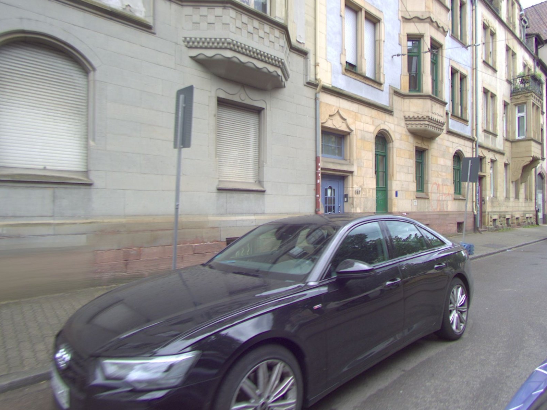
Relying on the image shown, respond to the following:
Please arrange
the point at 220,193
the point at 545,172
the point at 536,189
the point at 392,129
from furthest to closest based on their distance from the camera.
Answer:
the point at 545,172
the point at 536,189
the point at 392,129
the point at 220,193

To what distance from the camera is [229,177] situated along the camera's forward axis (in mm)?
7827

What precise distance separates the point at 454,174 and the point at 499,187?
202 inches

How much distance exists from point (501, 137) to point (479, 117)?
3505 mm

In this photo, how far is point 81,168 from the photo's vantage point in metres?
5.85

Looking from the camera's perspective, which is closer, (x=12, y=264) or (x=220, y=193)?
(x=12, y=264)

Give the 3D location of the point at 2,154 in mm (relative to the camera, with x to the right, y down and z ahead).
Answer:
(-4115, -737, 5155)

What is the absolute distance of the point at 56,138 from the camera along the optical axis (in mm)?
5599

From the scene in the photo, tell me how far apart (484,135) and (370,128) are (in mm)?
10584

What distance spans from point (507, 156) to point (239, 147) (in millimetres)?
19392

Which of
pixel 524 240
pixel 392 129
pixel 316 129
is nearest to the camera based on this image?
pixel 316 129

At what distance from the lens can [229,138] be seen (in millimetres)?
7828

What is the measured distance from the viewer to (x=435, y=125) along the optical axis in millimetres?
13105

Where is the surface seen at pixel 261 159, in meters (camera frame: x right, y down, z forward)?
(-0.29, -1.07, 8.28)

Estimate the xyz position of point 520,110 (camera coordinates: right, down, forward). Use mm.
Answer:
(15447, -5718, 21227)

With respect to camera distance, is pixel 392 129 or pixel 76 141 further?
pixel 392 129

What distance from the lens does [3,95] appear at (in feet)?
16.9

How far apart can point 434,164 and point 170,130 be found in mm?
11740

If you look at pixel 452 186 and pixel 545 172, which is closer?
pixel 452 186

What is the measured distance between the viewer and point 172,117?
6717 millimetres

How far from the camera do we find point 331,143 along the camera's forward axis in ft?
34.3

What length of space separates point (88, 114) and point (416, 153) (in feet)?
39.3

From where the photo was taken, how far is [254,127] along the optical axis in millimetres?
8250
